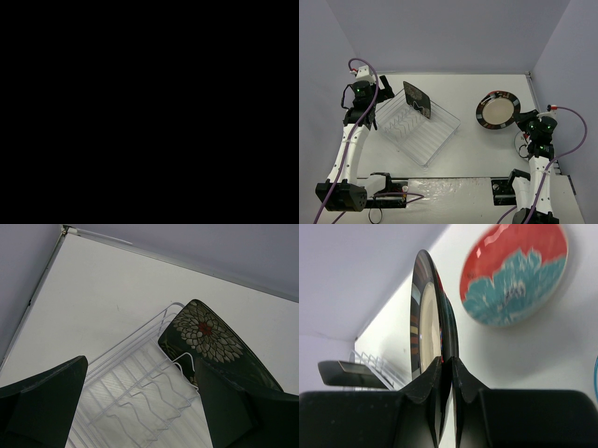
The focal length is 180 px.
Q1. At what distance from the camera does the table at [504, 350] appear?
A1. The camera sees the table at [504, 350] at a depth of 332 millimeters.

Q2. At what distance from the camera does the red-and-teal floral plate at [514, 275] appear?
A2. The camera sees the red-and-teal floral plate at [514, 275] at a depth of 330 millimeters.

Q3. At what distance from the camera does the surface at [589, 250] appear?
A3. The camera sees the surface at [589, 250] at a depth of 259 millimeters.

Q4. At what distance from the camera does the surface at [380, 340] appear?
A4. The camera sees the surface at [380, 340] at a depth of 758 millimeters.

